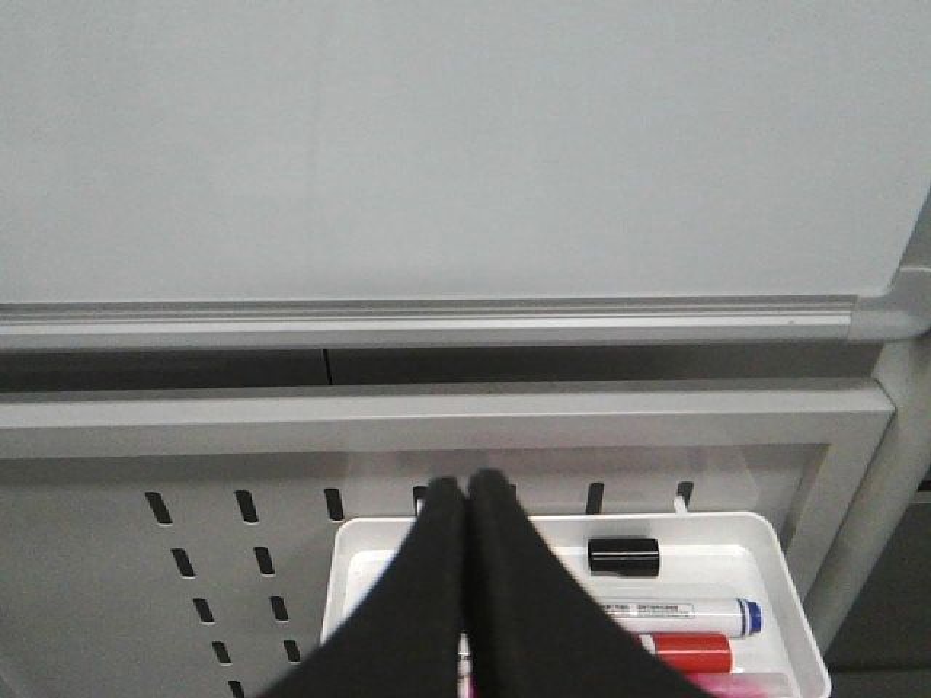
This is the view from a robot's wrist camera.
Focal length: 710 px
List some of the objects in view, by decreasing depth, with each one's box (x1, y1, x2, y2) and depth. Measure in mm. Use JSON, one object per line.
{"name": "white plastic tray", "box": [321, 512, 831, 698], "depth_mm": 332}
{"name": "black cylindrical object", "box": [588, 538, 660, 577], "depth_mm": 328}
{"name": "white marker", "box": [598, 598, 762, 638], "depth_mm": 305}
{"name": "red marker", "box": [639, 633, 733, 673], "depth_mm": 291}

